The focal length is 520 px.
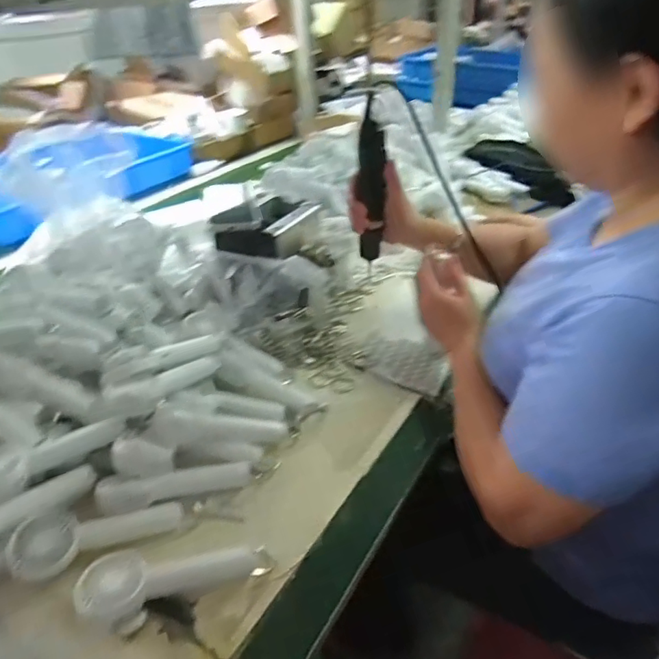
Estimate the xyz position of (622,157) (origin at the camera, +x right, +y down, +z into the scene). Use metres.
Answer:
(0.252, -0.148, 0.436)

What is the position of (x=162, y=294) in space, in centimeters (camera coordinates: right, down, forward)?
(-24.8, -5.3, 78.3)

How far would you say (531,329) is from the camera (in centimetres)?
49.6

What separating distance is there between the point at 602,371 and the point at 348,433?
0.314m

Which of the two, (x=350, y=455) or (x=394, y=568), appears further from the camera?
(x=394, y=568)

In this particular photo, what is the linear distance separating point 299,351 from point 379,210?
0.755 feet

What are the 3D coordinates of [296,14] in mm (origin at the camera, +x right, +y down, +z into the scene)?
(-98, -958, 1530)

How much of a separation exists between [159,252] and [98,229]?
15.7cm

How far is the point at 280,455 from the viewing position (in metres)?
0.615

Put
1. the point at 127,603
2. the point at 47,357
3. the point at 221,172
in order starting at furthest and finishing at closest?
the point at 221,172 → the point at 47,357 → the point at 127,603

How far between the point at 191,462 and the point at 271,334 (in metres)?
0.216

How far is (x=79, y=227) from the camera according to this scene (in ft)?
2.912

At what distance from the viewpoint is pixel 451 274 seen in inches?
26.67

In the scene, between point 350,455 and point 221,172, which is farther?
point 221,172

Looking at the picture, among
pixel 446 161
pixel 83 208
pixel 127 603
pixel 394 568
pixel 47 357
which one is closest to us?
pixel 127 603

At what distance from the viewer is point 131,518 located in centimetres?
53.1

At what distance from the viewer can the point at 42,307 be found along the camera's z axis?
64.6 cm

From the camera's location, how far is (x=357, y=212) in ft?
2.377

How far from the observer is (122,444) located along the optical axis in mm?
552

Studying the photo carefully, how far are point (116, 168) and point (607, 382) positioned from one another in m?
0.806

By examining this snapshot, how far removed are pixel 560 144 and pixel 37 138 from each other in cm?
81.7

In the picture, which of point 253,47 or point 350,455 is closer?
point 350,455

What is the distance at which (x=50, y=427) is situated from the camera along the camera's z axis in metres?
0.568
